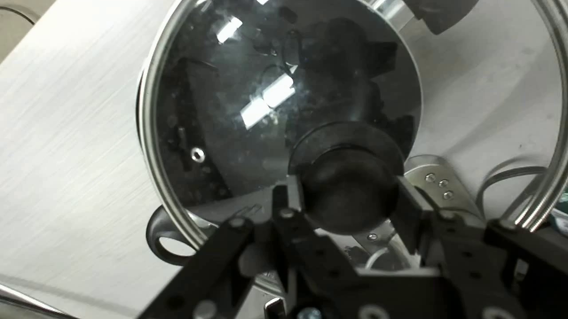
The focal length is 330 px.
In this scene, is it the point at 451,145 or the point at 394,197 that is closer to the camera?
the point at 394,197

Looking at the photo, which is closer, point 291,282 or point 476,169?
point 291,282

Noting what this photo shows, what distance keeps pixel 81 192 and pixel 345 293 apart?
458 millimetres

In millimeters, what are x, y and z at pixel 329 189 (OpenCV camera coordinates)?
(21, 14, 155)

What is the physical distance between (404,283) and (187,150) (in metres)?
0.158

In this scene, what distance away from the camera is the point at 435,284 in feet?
0.307

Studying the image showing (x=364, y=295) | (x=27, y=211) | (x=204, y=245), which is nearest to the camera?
(x=364, y=295)

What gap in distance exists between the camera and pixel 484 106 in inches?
16.15

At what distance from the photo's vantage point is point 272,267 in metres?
0.120

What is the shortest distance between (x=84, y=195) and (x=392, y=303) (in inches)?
18.25

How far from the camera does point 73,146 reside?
0.396 m

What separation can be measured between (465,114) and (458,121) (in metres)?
0.012

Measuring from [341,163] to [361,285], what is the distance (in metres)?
0.077

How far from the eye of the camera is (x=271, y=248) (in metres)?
0.117

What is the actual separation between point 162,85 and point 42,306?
1.913ft

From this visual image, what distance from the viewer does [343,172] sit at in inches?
6.02

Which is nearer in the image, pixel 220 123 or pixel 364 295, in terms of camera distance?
pixel 364 295

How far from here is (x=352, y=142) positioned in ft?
0.545

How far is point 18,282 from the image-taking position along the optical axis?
52.8 cm

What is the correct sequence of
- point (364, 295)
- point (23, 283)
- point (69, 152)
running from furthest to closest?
point (23, 283)
point (69, 152)
point (364, 295)

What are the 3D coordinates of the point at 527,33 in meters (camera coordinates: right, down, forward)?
(0.270, -0.142, 0.363)

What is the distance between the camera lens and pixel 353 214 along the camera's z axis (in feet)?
0.516

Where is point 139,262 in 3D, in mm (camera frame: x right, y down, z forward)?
(-236, 164, 525)
